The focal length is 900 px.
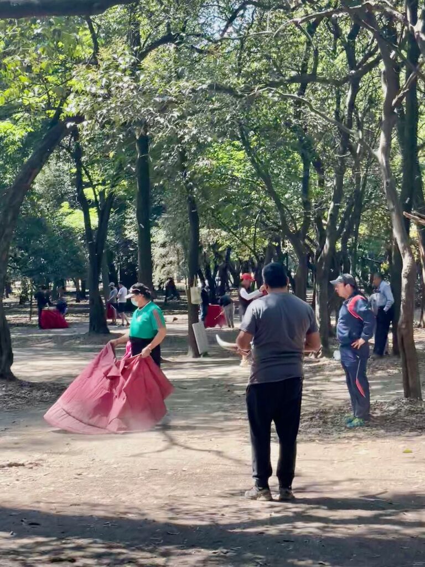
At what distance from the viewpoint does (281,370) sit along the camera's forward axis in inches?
268

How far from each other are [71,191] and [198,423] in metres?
40.2

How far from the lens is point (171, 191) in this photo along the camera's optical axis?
83.6 feet

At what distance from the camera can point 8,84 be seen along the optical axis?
15.0 meters

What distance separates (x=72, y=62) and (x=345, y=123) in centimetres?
549

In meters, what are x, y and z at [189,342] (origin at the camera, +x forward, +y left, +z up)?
(21.33, 0.55, -1.40)

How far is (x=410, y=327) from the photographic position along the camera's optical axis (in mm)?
10797

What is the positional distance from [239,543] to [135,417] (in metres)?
4.85

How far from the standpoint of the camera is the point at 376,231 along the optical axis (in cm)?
3225

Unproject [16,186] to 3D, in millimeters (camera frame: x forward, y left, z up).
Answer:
(14906, 3261, 1605)

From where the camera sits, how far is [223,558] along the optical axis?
18.1 ft

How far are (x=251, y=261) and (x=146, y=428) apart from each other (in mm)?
43344

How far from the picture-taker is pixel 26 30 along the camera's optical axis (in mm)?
11578

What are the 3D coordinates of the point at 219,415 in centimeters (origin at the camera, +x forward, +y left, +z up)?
(1184, -9, -173)

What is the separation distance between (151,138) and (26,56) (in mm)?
6199

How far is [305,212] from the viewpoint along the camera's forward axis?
20359 millimetres

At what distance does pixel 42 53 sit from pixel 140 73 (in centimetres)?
289

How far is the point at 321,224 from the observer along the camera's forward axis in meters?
23.2

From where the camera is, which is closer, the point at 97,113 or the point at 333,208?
the point at 97,113

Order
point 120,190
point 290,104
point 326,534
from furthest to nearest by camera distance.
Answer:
point 120,190, point 290,104, point 326,534

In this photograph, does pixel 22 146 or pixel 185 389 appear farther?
pixel 22 146

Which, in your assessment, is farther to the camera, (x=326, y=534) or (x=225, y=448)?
(x=225, y=448)

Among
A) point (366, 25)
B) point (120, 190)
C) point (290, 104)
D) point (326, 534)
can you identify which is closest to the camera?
point (326, 534)
